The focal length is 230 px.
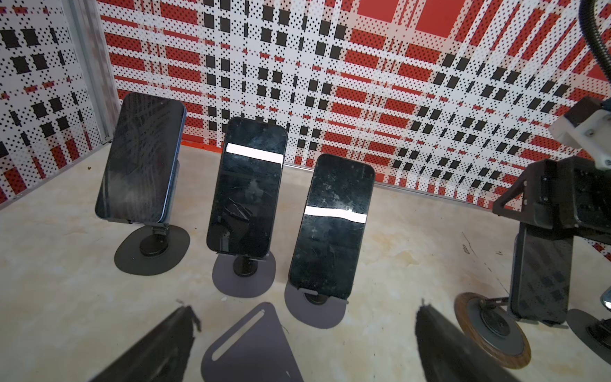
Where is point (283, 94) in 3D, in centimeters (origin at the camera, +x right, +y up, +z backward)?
(-4.8, 20.3, -52.3)

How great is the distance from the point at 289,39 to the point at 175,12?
0.723 feet

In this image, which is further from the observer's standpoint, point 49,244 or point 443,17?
point 443,17

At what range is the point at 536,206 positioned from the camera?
251mm

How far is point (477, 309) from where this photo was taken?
1.107 ft

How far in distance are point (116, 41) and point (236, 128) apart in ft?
1.374

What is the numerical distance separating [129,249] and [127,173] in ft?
0.336

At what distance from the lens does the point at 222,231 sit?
0.267 metres

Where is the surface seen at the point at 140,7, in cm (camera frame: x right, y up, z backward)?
(-31.2, 32.4, -43.3)

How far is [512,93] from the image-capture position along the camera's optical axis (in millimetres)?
497

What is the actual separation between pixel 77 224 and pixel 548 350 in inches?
26.33

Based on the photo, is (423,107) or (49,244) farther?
(423,107)

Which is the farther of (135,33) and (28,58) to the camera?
(135,33)

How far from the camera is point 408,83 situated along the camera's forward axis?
0.500 metres

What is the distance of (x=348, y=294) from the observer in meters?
0.256

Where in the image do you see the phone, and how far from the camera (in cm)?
[539,276], 28.1 cm

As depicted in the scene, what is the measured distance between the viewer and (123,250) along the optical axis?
306 millimetres

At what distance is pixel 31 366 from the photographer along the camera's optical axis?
0.207 metres
